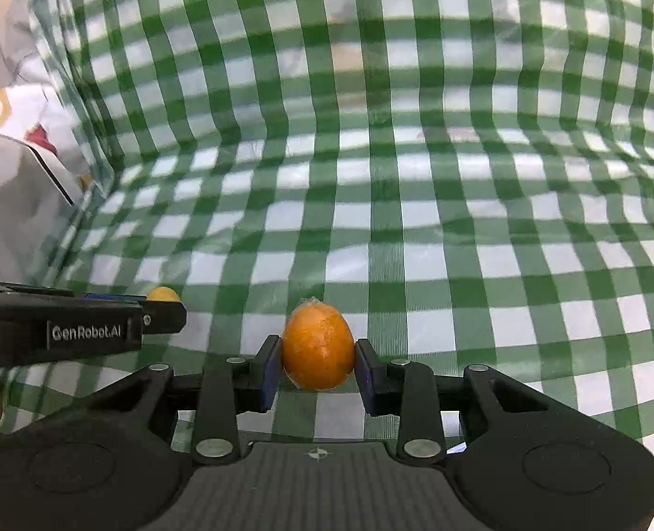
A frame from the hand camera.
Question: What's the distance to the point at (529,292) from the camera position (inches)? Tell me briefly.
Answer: Depth: 9.4 in.

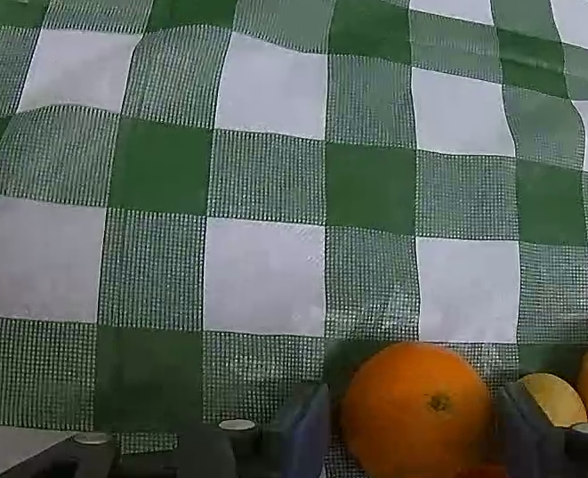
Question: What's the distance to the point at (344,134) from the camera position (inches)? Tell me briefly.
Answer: Depth: 7.8 in.

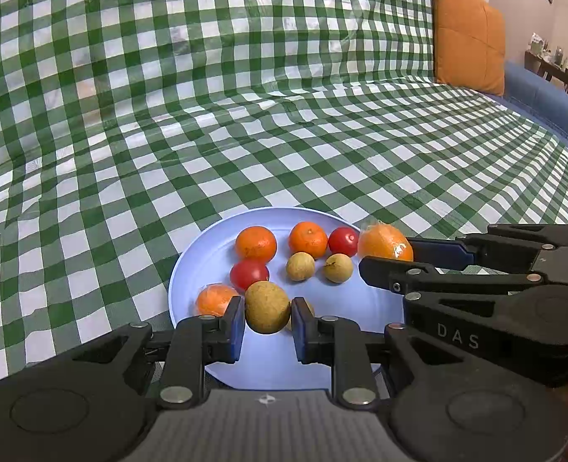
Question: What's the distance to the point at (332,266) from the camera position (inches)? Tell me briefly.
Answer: Depth: 10.8 in.

